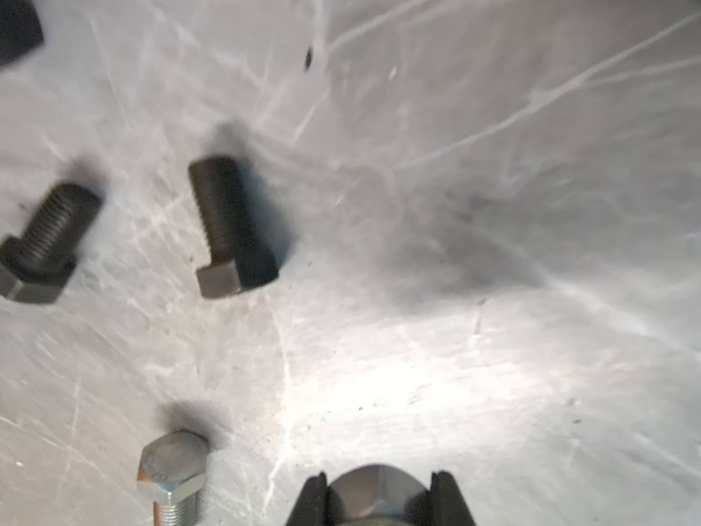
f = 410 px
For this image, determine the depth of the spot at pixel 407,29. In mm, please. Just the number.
116
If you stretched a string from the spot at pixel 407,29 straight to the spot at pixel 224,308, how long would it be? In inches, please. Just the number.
4.3
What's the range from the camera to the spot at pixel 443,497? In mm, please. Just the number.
82
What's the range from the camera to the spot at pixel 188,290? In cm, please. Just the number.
16.0
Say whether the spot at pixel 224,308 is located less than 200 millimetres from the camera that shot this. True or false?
true
